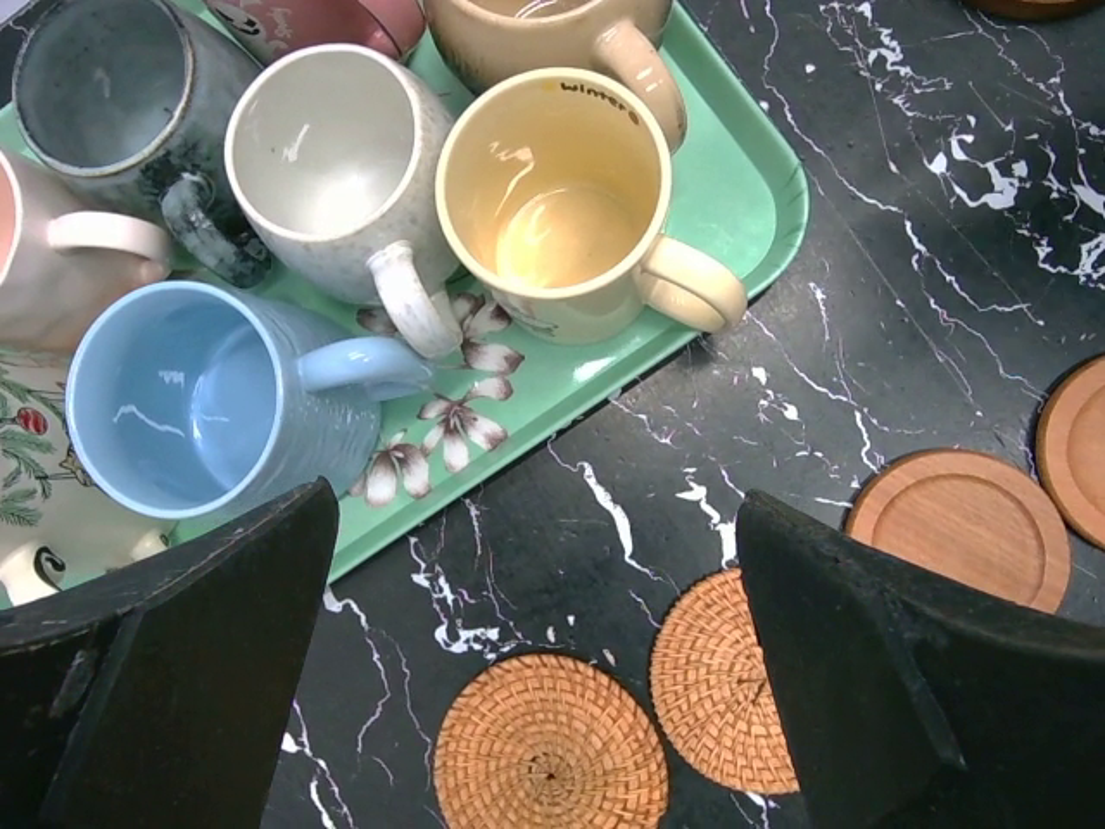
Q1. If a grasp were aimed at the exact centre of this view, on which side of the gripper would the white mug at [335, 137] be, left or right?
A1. left

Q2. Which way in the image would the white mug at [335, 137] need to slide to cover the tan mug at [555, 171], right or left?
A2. right

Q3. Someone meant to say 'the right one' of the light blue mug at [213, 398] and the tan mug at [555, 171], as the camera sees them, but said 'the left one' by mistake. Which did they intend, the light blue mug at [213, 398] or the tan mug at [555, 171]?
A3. the tan mug

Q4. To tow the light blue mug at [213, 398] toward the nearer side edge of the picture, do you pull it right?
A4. no

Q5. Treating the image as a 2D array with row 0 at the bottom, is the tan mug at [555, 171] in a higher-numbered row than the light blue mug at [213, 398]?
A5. yes

